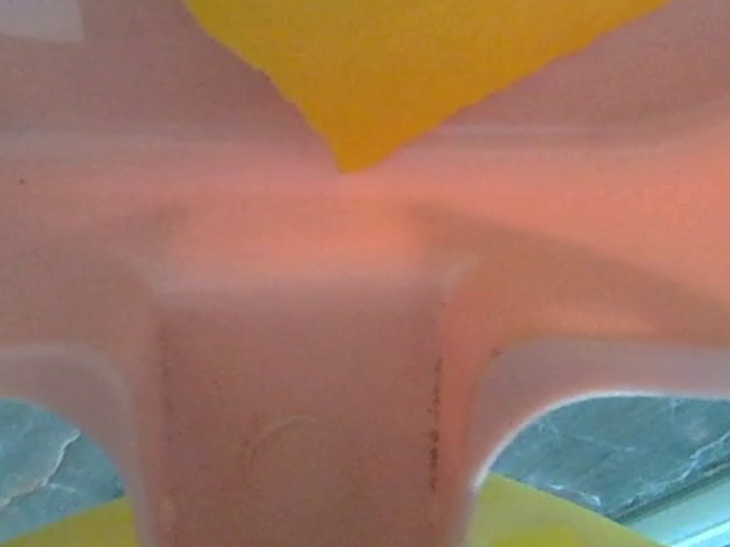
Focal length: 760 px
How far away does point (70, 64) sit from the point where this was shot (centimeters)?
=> 6.9 cm, roughly.
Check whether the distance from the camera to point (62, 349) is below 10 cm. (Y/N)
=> Y
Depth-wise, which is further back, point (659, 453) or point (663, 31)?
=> The more distant is point (659, 453).
